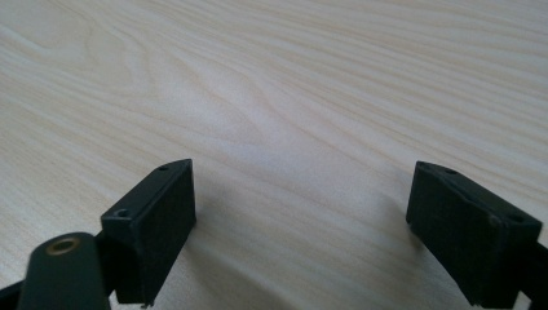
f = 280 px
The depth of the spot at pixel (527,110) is 12.7 centimeters.
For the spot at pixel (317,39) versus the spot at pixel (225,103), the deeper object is the spot at pixel (317,39).
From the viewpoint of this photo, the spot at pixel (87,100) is 13.1 centimeters away.
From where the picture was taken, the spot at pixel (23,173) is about 11.2 centimeters away.
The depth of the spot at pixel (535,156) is 11.5 centimeters.
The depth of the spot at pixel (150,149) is 11.7 centimeters.
